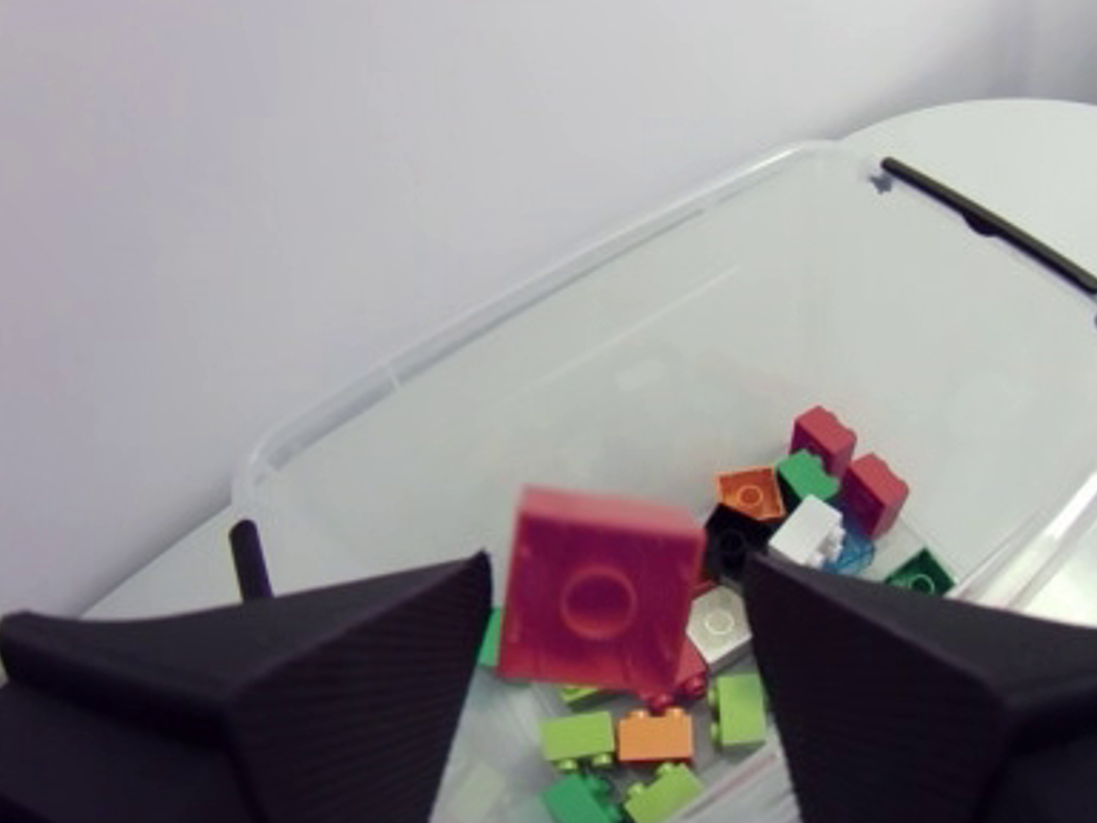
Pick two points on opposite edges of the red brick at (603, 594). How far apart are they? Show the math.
Physical span ≈ 2.9 cm
Endpoints: (507, 579), (690, 608)
Span in the image = √((690 - 507)² + (608 - 579)²) = 185 px
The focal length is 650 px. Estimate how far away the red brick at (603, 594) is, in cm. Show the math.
Depth = focal length · physical span / span in the image = 650 · 2.9 / 185 = 10.2 cm
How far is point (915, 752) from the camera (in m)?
0.05
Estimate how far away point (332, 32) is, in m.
0.31
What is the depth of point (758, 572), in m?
0.10
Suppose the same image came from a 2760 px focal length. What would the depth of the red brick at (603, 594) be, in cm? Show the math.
Depth = focal length · physical span / span in the image = 2760 · 2.9 / 185 = 43.3 cm
